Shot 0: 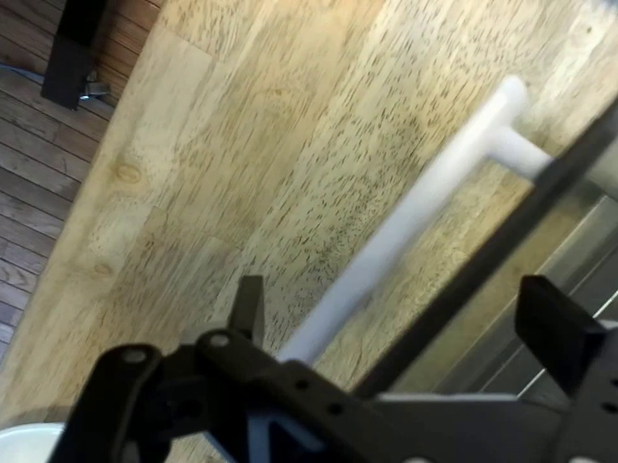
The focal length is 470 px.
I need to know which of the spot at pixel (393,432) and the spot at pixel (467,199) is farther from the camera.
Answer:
The spot at pixel (467,199)
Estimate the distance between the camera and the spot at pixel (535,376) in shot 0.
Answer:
31 cm
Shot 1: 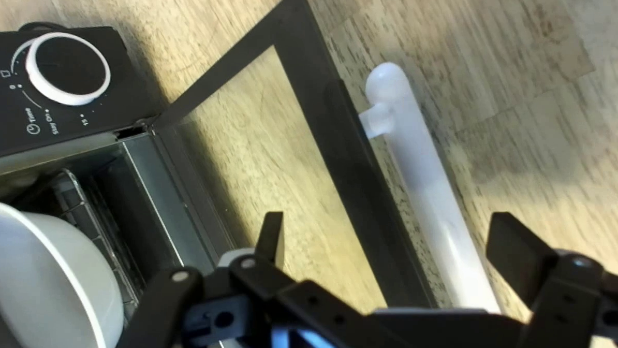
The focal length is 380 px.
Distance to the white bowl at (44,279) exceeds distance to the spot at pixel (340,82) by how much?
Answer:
13 cm
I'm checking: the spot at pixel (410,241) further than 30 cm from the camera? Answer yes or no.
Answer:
No
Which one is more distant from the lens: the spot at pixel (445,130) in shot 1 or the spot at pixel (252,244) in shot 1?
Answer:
The spot at pixel (252,244) in shot 1
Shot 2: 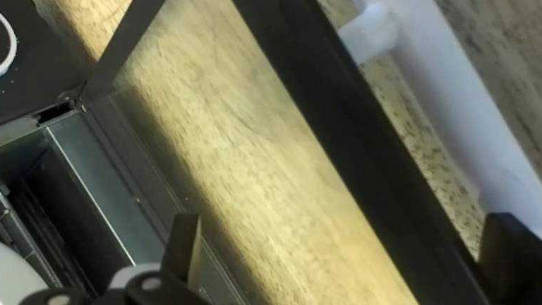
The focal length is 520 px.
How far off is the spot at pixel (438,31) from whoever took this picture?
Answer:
16 cm
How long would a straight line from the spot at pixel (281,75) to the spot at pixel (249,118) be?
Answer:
9 cm
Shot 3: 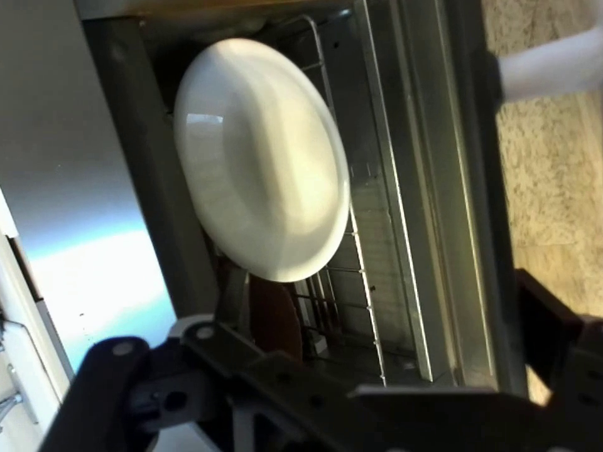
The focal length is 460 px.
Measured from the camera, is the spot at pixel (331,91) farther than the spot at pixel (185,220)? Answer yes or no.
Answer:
Yes
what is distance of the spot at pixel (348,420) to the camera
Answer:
8 cm
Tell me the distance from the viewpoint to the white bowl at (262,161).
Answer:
30 cm
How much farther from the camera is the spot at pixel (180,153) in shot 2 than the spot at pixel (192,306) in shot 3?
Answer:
9 cm
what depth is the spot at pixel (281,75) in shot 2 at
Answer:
16 cm
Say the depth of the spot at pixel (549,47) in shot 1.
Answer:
16 cm
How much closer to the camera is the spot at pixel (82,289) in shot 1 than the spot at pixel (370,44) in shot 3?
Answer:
6 cm
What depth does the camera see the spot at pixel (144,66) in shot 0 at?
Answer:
27 cm
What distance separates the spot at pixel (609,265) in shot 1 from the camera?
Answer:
17 cm
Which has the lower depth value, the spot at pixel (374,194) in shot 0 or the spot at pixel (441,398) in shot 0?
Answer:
The spot at pixel (441,398) in shot 0
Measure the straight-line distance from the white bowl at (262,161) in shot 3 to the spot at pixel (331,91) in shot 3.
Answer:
7 cm
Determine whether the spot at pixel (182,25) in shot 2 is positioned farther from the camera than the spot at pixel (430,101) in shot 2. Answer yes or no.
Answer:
Yes
